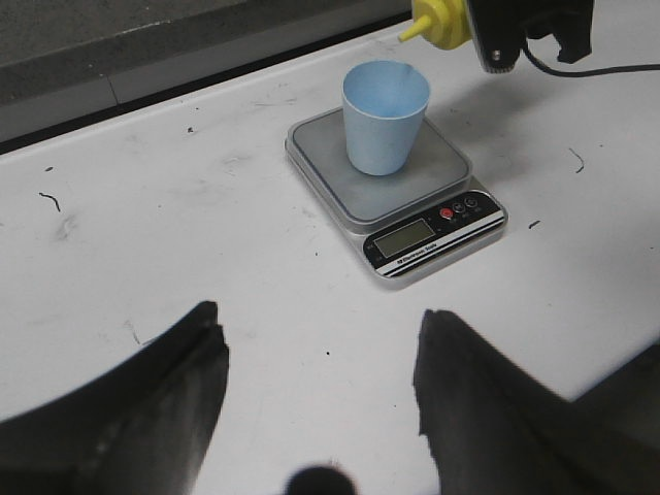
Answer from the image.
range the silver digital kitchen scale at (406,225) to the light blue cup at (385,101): 11.6 cm
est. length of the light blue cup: 10.1 cm
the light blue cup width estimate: 6.6 cm
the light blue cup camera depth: 46.8 cm
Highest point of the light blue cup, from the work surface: 12.2 cm
